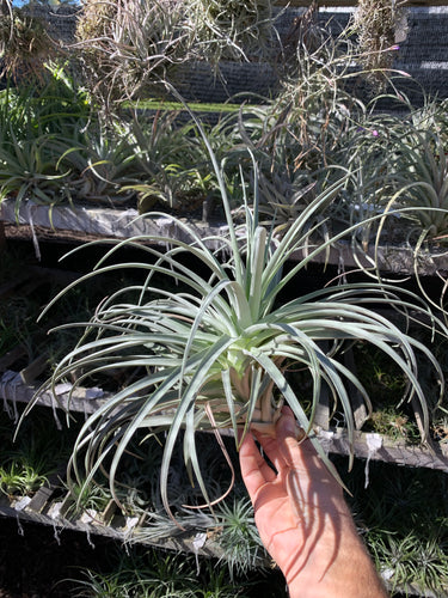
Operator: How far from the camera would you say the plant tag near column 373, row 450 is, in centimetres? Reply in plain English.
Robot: The plant tag near column 373, row 450 appears at a camera distance of 133 centimetres.
